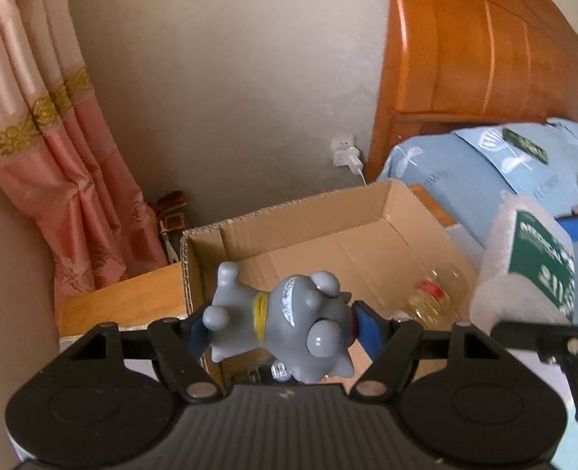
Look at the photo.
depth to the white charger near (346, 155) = 91.2 centimeters
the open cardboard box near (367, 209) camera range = 34.1 centimeters
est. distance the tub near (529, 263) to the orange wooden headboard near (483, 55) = 85.9 centimeters
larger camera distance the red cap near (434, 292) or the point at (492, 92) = The point at (492, 92)
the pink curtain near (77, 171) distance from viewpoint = 38.5 centimeters
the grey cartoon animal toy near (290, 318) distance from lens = 11.4 centimeters
